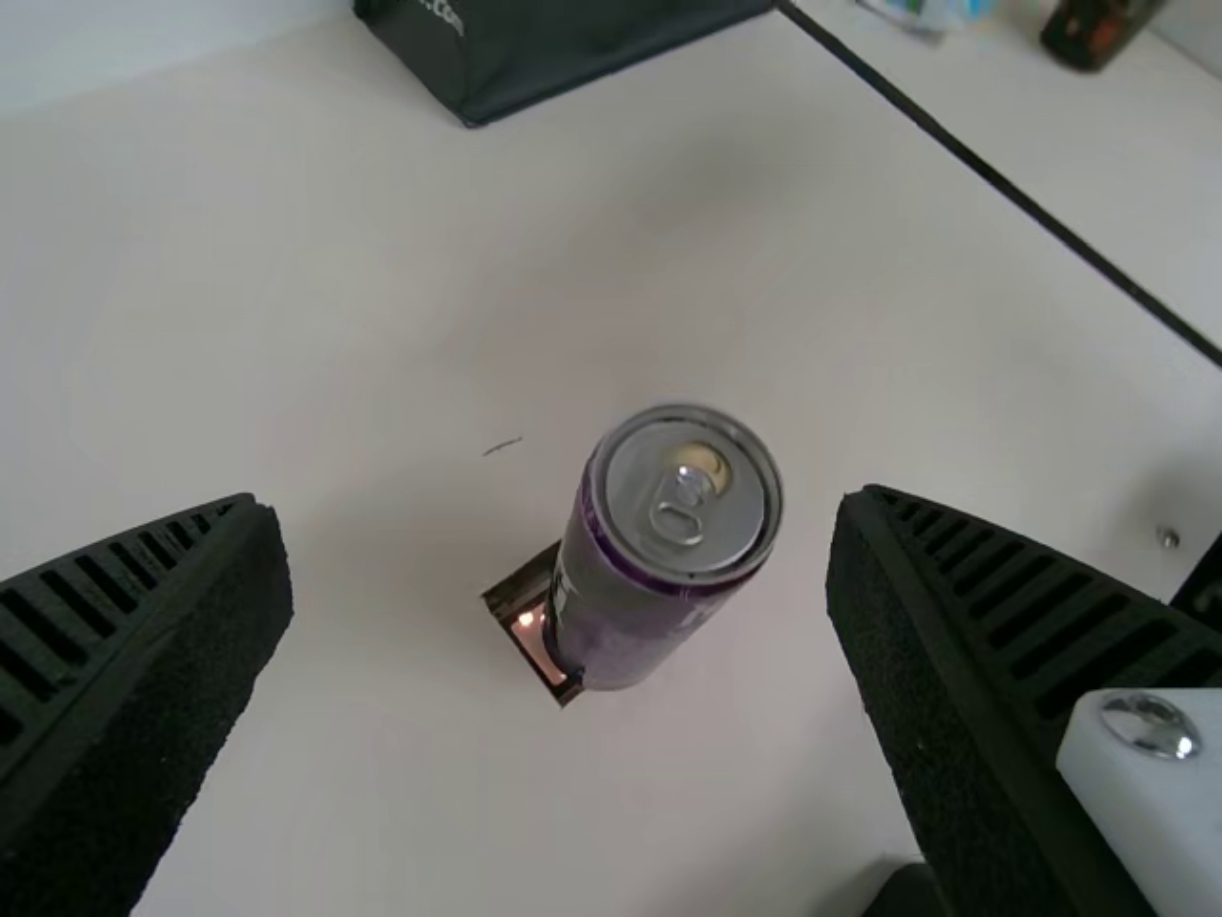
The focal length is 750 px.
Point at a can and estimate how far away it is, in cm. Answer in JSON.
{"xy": [663, 547], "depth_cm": 19.5}
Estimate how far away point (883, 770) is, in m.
0.32
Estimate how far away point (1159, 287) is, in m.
0.49
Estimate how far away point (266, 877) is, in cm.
27.0
